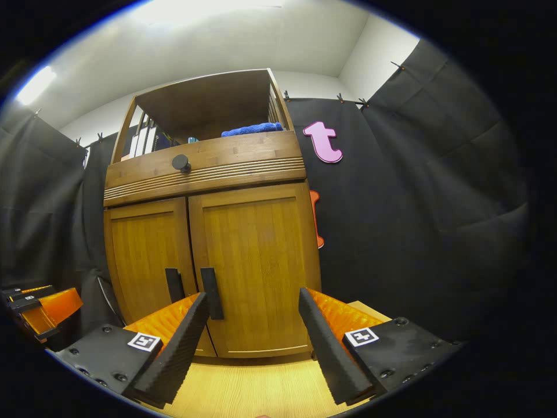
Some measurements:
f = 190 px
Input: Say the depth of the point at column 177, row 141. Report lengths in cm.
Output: 84.7 cm
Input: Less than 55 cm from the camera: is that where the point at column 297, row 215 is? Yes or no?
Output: yes
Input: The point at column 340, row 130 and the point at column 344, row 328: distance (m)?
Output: 1.276 m
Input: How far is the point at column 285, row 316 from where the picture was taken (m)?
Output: 0.391 m
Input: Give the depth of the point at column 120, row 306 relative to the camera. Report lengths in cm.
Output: 34.4 cm
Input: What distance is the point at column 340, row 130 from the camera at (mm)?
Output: 1104 mm
